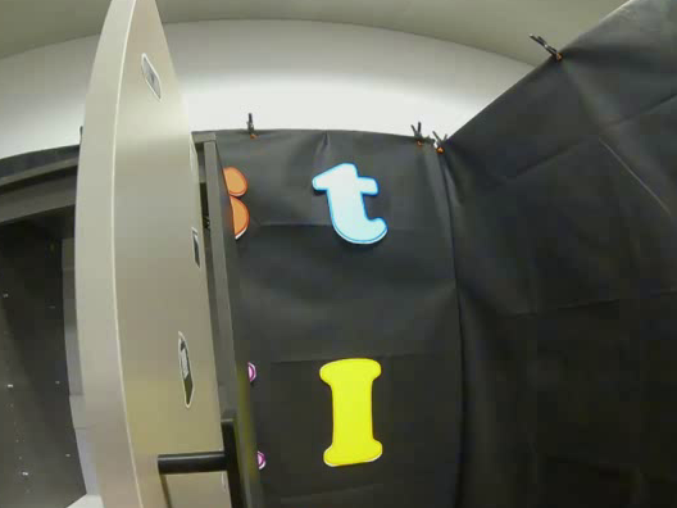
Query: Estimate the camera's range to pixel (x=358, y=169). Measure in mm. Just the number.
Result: 1196
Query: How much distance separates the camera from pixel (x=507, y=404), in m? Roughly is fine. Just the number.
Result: 0.93
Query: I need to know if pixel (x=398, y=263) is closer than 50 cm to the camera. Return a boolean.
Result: False
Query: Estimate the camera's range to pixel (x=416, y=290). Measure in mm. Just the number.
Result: 1106
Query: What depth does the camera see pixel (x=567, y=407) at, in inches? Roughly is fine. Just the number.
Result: 30
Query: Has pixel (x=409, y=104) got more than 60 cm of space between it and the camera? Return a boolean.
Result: True
